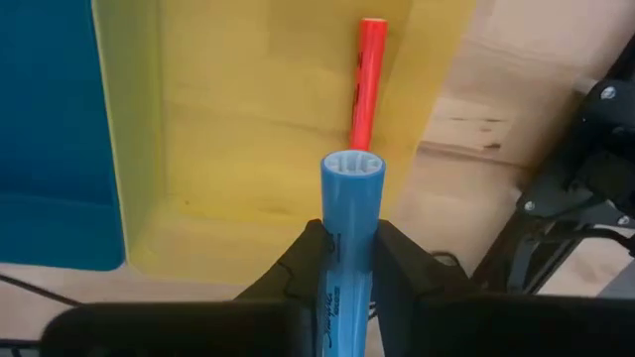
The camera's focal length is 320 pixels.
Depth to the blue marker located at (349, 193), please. around 8.8 centimetres
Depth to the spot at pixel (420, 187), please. around 30.4 centimetres
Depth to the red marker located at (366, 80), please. around 22.7 centimetres
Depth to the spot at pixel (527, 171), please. around 30.1 centimetres
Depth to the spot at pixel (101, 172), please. around 27.2 centimetres
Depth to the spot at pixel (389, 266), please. around 7.7 centimetres
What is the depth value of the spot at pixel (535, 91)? around 25.9 centimetres
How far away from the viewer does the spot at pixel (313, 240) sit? around 8.7 centimetres
